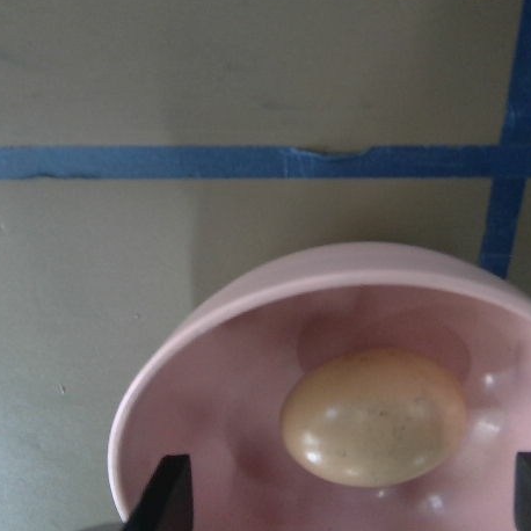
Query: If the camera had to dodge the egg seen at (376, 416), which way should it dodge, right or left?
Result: left
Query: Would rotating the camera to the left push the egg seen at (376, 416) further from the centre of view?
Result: yes
